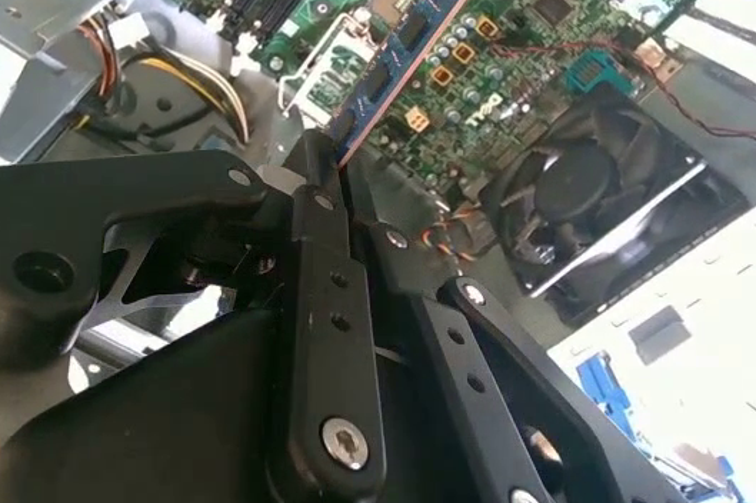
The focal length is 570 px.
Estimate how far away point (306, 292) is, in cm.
8.4
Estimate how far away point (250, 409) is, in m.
0.070
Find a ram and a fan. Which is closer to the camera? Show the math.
Ram: pixel (429, 19), depth ≈ 14.1 cm
Fan: pixel (579, 192), depth ≈ 26.5 cm
Comparison: 14.1 < 26.5
Closer: ram
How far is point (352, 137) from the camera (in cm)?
14.9
